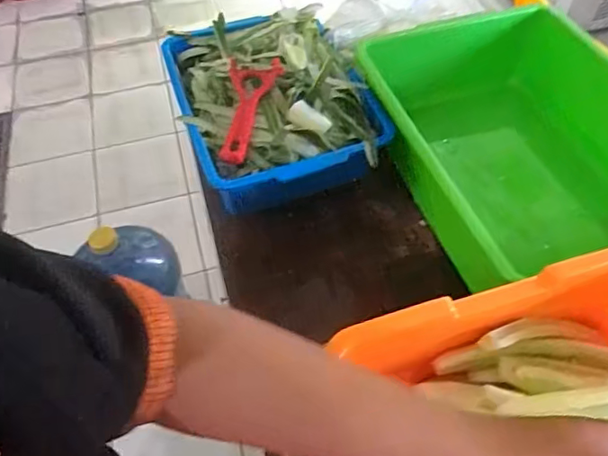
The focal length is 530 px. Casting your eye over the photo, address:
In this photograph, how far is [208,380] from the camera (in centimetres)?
35.5

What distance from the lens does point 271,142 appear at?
618 mm

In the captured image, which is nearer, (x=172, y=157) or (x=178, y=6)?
(x=172, y=157)

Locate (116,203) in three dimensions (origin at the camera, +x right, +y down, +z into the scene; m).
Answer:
(-0.629, -0.089, 1.766)

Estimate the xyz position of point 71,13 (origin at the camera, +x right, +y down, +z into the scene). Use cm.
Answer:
(-98.4, -91.0, 211.5)

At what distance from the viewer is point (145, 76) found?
210.3 cm

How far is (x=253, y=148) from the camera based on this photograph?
626 mm

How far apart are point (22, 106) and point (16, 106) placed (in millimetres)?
30

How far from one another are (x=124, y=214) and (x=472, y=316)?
1.490 m

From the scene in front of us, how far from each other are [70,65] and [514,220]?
79.40 inches

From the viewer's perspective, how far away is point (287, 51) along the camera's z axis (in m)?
0.674

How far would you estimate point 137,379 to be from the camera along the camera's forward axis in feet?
1.095

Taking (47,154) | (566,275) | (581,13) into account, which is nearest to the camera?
(566,275)

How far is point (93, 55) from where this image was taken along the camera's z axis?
6.896ft

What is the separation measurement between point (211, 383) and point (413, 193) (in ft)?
1.378

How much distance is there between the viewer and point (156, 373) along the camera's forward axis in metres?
0.341

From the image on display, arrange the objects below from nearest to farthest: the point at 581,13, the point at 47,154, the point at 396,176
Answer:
the point at 396,176 → the point at 47,154 → the point at 581,13

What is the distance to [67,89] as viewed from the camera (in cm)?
210.0

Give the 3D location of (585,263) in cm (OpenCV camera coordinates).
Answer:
(24.8, 2.9, 48.5)

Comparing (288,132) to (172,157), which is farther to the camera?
(172,157)

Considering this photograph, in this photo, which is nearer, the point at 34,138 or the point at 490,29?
the point at 490,29

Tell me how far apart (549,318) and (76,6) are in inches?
88.52

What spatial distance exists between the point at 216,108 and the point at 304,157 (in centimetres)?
13.6
